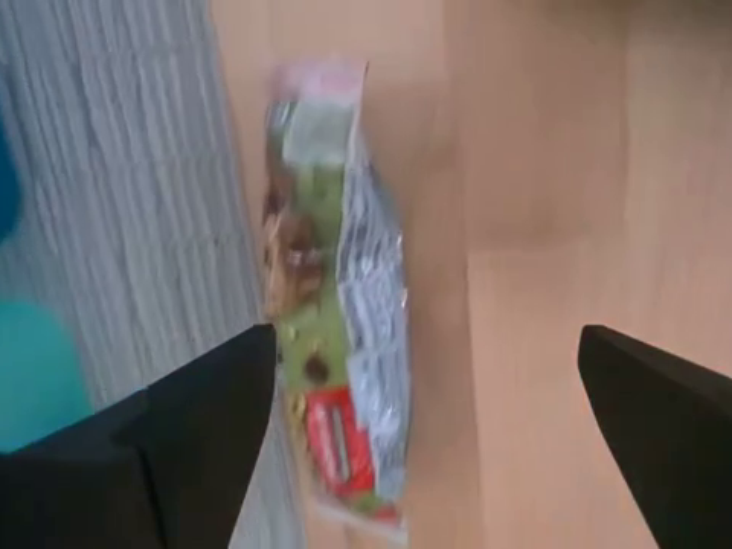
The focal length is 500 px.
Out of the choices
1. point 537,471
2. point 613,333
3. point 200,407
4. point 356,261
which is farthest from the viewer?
point 537,471

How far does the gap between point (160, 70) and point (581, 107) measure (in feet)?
0.385

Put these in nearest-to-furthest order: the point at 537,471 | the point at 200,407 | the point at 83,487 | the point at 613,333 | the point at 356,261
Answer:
the point at 83,487 → the point at 200,407 → the point at 613,333 → the point at 356,261 → the point at 537,471

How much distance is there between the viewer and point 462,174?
0.138m

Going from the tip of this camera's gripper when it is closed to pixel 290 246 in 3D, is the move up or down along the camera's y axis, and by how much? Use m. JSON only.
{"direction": "up", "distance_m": 0.025}

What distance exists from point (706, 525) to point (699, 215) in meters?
0.095

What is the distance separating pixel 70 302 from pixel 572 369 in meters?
0.156

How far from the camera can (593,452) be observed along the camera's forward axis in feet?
0.493

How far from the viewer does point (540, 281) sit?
0.142 meters

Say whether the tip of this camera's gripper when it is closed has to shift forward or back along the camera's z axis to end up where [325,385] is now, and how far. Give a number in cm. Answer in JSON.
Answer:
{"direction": "forward", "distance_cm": 2.2}

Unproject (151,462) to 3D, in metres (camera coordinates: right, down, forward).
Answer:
(-0.028, 0.025, 0.064)

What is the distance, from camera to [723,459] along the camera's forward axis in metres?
0.067

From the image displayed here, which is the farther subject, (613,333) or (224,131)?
(224,131)

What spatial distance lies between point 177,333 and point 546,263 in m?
0.114

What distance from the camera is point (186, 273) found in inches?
5.93

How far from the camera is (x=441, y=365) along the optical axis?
0.486 feet

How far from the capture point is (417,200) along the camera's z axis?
5.51 inches

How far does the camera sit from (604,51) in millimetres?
129

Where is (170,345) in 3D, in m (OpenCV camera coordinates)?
(-0.062, 0.022, 0.156)

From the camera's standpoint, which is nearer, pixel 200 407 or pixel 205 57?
pixel 200 407

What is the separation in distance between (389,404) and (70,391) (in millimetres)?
102

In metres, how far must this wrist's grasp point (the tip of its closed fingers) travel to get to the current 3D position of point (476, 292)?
0.042

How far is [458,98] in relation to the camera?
134 mm

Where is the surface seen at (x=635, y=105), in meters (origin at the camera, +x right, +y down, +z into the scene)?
(0.073, -0.046, 0.131)

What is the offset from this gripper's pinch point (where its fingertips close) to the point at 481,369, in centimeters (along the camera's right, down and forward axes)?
(2.2, 1.1, 3.8)

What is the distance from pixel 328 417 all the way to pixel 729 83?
140mm

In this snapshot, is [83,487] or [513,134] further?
[513,134]
